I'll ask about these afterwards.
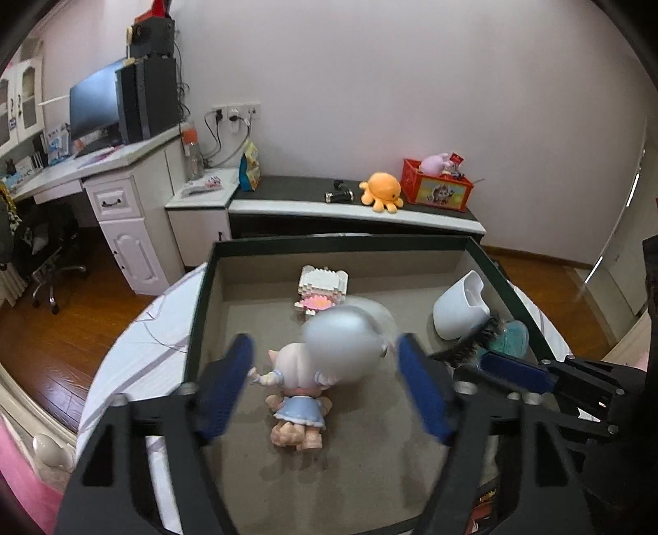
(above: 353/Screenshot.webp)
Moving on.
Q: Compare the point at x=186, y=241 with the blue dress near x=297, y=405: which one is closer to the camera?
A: the blue dress near x=297, y=405
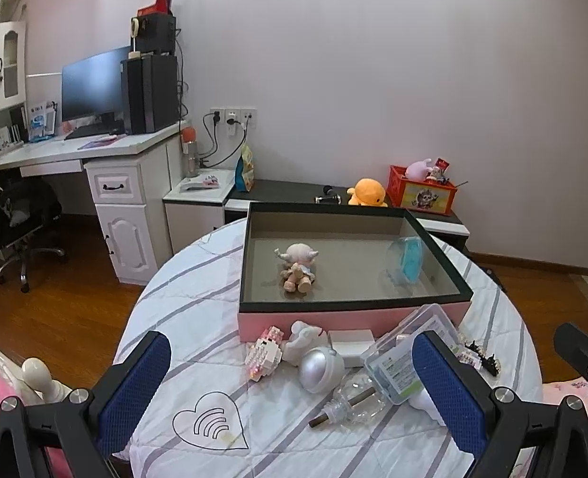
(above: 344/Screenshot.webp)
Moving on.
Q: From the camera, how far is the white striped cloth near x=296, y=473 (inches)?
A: ~7.1 inches
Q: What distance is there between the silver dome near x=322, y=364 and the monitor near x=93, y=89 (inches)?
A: ~68.0 inches
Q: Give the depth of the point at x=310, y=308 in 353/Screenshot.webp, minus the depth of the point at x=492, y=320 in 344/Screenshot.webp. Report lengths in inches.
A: -5.0 inches
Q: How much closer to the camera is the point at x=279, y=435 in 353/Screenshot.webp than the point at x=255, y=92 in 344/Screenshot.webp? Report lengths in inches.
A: 47.6 inches
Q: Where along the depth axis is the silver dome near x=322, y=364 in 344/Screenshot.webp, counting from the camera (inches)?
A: ~9.5 inches
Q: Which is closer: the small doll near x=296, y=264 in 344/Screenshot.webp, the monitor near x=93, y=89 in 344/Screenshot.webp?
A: the small doll
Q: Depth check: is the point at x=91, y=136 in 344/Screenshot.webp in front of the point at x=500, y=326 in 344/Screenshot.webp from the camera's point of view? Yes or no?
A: no
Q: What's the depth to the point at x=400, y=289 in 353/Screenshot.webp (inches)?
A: ~10.4 inches
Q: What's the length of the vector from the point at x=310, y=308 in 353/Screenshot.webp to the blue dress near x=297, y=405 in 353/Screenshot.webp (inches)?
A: ~3.5 inches
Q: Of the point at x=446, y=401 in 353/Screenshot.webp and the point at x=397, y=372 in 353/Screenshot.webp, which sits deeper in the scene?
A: the point at x=397, y=372 in 353/Screenshot.webp
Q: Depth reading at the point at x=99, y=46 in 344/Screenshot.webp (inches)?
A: ~45.6 inches
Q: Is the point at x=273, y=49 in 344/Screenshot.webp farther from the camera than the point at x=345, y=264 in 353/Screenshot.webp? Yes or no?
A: yes
